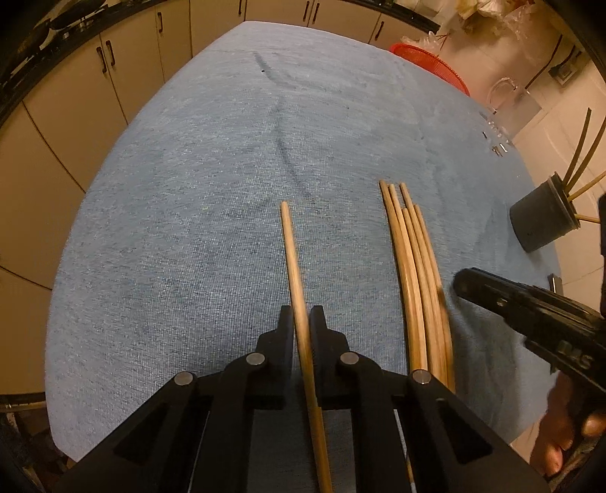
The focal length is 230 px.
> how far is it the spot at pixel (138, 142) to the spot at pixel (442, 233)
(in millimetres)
275
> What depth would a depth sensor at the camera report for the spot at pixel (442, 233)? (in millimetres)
174
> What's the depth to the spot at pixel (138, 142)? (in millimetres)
147
